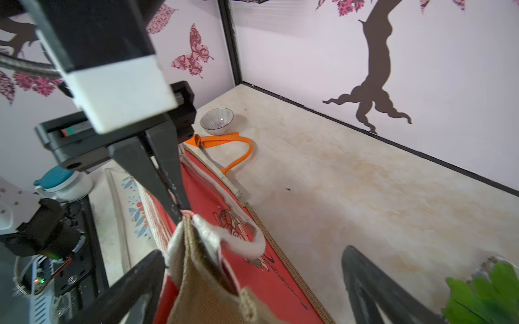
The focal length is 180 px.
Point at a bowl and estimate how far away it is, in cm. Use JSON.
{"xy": [215, 122], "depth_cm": 65.0}
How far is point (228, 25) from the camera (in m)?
0.763
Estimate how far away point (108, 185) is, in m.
0.566
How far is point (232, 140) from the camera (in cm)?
61.0
